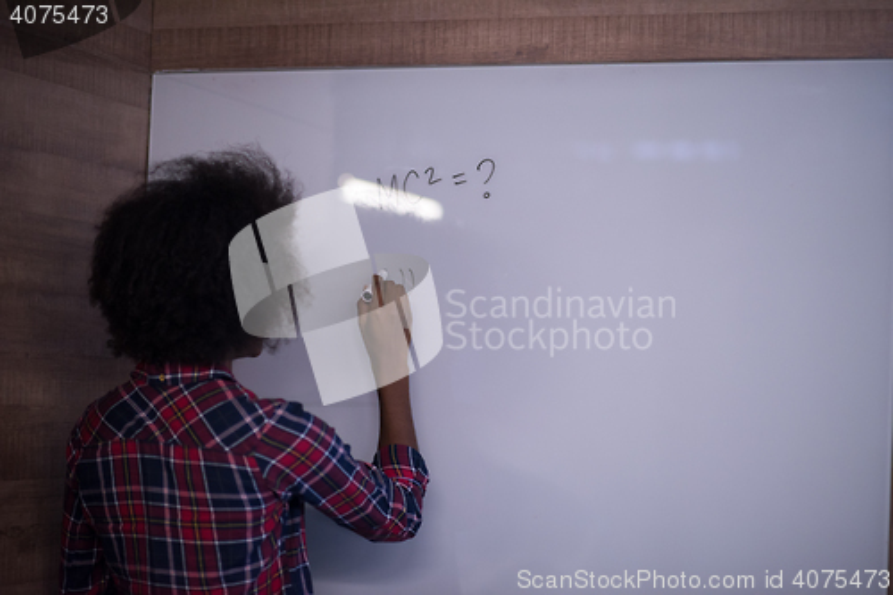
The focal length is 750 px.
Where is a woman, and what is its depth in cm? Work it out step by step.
Position in the image: (200, 424)
Endpoints: (172, 163), (240, 592)
Span in pixels = sqrt((240 - 172)^2 + (592 - 163)^2) = 434 px
Actual span: about 74.0 cm
Distance = focal length * actual span / span in pixels = 750 * 74.0 / 434 = 127.9 cm
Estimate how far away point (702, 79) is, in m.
1.65
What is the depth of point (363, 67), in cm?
170.7
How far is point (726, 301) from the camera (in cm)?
163.8
